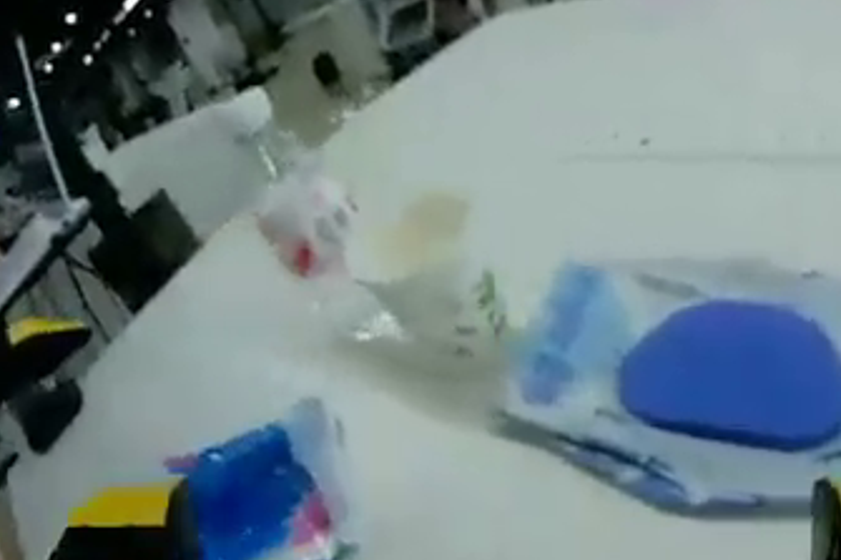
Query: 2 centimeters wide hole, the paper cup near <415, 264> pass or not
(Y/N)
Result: N
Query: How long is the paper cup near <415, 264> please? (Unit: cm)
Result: 8.0
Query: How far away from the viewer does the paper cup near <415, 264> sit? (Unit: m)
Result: 0.266
